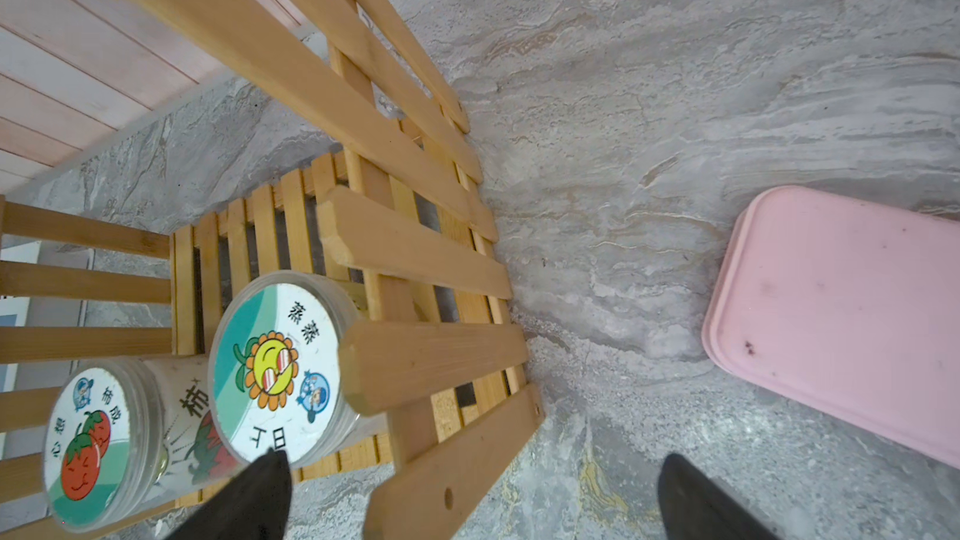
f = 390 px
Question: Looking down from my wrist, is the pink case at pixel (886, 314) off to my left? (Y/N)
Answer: N

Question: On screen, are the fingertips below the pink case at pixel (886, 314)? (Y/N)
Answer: Y

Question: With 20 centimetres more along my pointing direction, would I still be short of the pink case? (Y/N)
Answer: N

